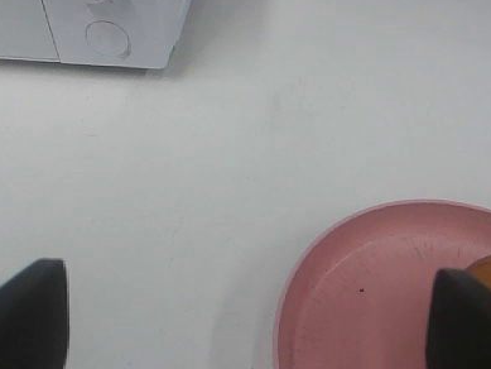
The estimated width of the round button @ [107, 37] is 36 millimeters.
